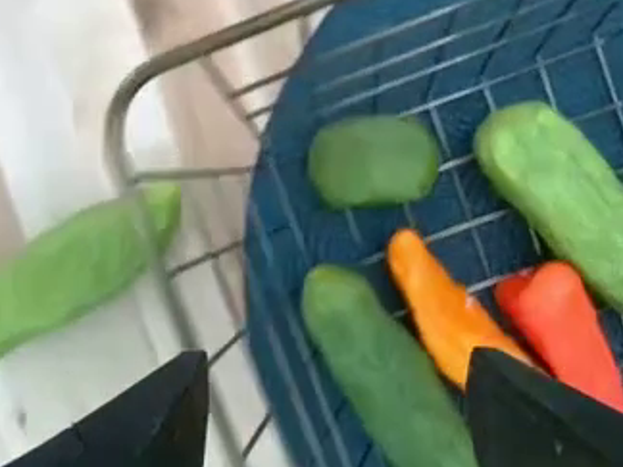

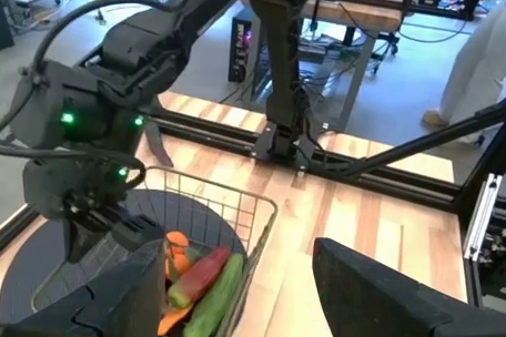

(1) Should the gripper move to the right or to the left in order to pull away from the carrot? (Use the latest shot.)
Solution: Right
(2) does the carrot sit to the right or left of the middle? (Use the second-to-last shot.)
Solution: Right
